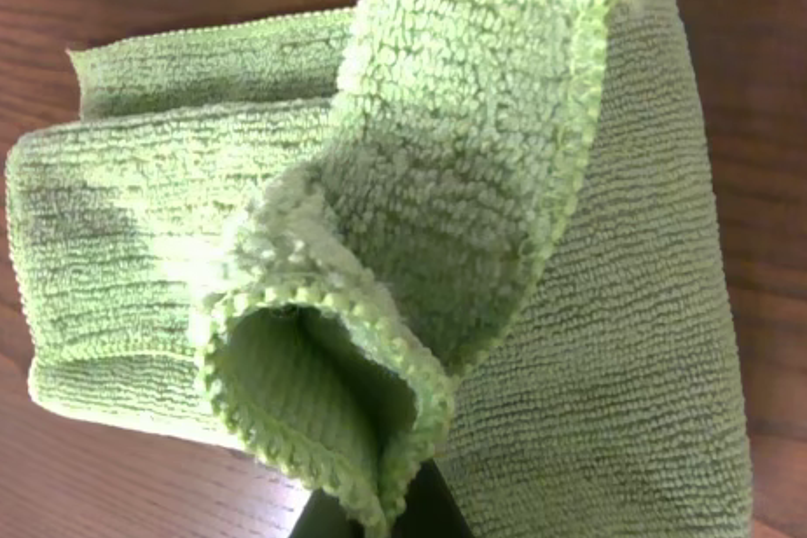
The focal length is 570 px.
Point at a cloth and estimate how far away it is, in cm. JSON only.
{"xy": [364, 210], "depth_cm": 9.6}
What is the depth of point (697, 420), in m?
0.117
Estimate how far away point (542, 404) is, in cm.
12.0
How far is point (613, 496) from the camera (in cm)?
11.6
